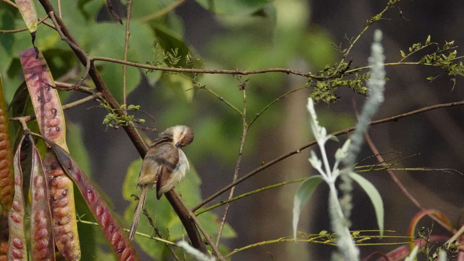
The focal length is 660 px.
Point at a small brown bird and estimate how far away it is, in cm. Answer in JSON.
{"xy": [162, 166], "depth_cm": 63.3}
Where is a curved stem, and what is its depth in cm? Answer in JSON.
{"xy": [271, 104], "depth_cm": 50.5}
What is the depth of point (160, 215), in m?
0.678
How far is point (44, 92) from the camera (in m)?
0.481
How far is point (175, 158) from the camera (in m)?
0.677
